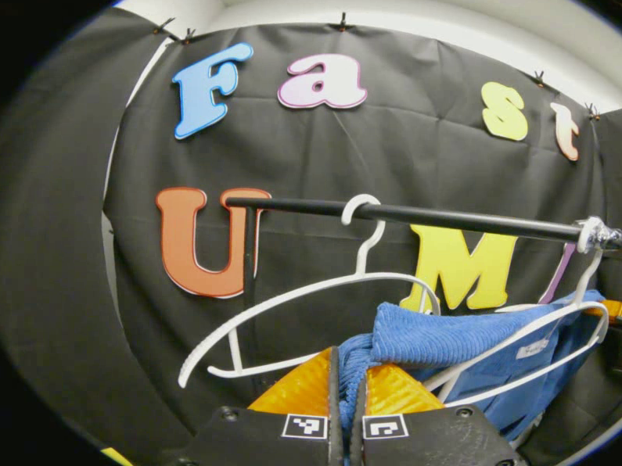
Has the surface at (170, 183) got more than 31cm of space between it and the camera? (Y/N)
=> Y.
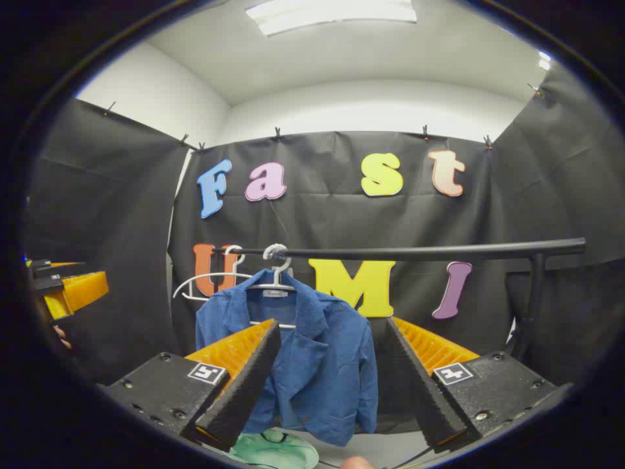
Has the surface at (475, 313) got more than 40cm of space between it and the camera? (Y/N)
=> Y.
